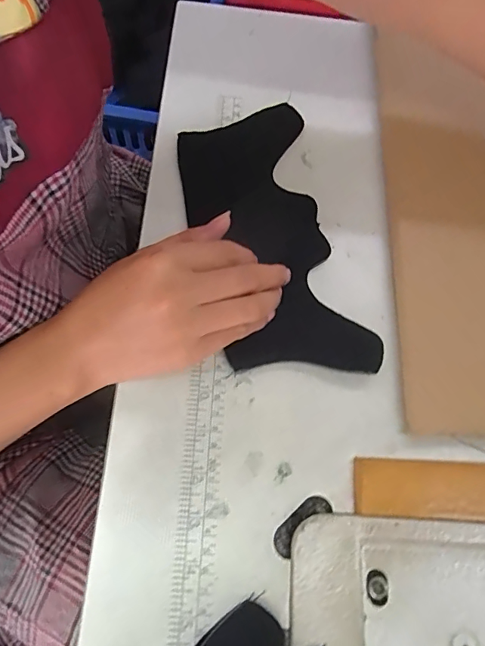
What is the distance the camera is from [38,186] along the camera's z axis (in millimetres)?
254

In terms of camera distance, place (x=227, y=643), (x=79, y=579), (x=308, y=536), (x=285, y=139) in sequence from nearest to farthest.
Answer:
(x=227, y=643), (x=308, y=536), (x=79, y=579), (x=285, y=139)

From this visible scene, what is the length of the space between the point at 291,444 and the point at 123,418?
10.7cm

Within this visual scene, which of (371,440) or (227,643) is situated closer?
(227,643)

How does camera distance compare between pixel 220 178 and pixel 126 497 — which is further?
pixel 220 178

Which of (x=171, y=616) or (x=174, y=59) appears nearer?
(x=171, y=616)

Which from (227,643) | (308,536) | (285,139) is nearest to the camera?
(227,643)

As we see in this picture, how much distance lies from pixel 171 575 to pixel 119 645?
0.042 meters

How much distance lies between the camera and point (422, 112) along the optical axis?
1.166 ft

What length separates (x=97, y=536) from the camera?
257 millimetres

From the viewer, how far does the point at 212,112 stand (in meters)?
0.374

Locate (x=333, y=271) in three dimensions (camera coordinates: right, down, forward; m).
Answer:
(0.066, -0.038, 0.328)

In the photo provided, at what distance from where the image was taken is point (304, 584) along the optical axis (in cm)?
25.6

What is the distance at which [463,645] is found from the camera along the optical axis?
9.12 inches

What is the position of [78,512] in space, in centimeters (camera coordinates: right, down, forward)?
(-13.1, 15.1, 36.0)

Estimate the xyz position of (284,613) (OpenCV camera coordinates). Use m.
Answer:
(0.023, 0.162, 0.251)

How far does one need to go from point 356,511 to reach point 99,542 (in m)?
0.151

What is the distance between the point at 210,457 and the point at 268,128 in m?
0.263

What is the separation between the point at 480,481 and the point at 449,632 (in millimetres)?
86

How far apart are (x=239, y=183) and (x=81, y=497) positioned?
0.284 meters

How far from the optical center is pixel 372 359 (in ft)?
0.984

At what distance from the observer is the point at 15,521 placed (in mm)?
358

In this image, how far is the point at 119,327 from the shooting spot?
261mm
